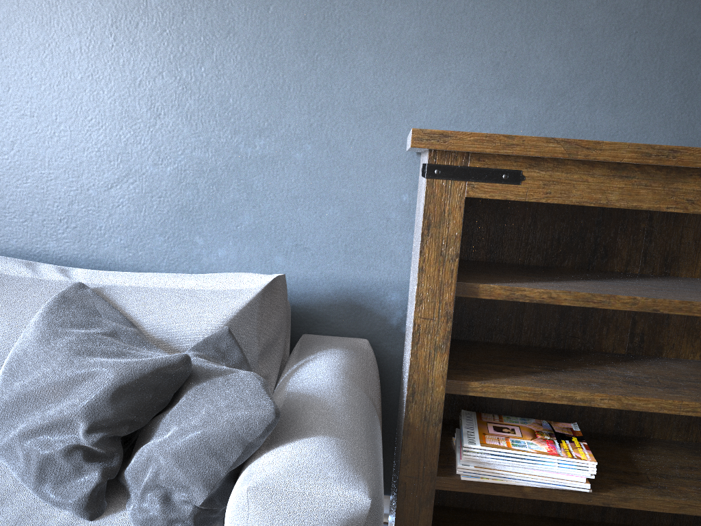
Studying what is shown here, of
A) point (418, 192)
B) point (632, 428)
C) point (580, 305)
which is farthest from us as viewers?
point (632, 428)

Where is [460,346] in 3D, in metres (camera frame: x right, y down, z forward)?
(0.30, 0.20, 1.68)

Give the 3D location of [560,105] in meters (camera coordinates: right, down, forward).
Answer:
(0.57, -0.45, 1.65)

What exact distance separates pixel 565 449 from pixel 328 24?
126 centimetres

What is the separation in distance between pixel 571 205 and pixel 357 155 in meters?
0.60

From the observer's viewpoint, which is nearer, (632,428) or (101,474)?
(101,474)

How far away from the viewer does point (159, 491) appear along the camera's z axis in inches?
43.5

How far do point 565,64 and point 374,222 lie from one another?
67 centimetres

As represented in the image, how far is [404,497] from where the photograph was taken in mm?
1428

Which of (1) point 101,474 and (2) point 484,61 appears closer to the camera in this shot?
(1) point 101,474

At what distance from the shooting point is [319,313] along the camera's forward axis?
1.80 metres

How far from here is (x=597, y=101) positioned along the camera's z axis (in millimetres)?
1642

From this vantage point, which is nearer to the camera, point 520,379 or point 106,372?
point 106,372

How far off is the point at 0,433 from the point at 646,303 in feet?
4.55

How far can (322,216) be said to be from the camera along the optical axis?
1.75m

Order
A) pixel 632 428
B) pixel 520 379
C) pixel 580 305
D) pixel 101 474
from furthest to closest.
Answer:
pixel 632 428 → pixel 520 379 → pixel 580 305 → pixel 101 474

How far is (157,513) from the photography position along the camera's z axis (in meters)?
1.08

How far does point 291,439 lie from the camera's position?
3.63 feet

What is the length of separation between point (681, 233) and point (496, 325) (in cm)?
55

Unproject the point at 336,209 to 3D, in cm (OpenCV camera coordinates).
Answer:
(-4, -18, 175)

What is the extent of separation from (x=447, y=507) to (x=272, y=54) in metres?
1.41

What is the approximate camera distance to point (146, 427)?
1.22 metres

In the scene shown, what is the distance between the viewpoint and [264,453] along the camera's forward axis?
1097 millimetres
